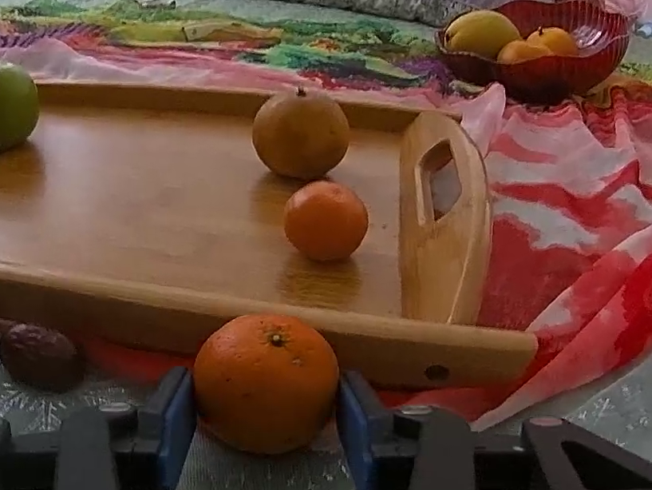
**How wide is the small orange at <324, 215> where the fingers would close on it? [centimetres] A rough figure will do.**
My estimate is 3 cm.

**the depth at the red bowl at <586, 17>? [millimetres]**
Approximately 600 mm.

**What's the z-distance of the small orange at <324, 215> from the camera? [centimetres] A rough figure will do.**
I'd estimate 24 cm.

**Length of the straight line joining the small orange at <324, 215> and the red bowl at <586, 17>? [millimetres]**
Around 566 mm, point to point.

